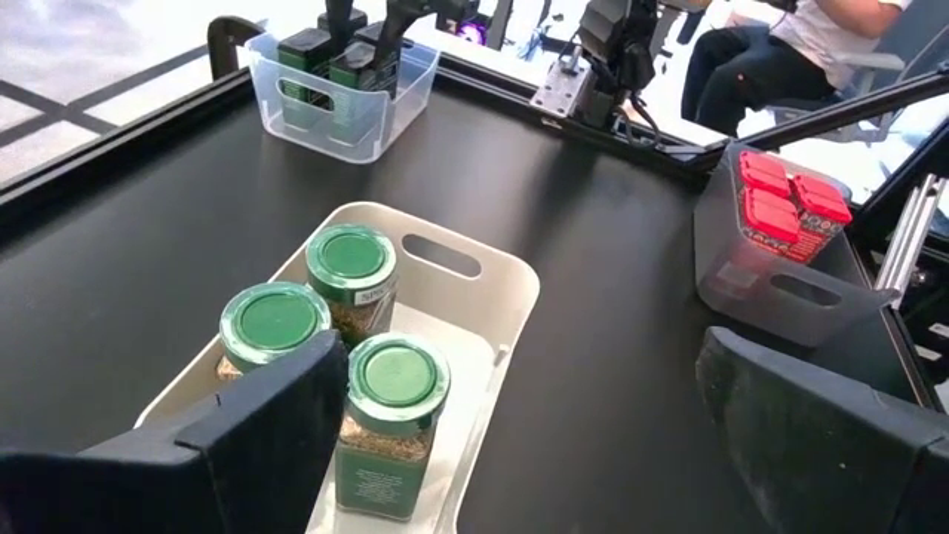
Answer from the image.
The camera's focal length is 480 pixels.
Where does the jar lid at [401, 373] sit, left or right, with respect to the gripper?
Left
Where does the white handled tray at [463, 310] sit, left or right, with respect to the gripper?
Left
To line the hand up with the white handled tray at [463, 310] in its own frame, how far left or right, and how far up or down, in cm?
2.2cm left, 8.8cm down
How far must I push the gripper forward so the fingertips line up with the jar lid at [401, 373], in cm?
7.7cm
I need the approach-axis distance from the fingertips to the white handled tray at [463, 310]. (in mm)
219mm
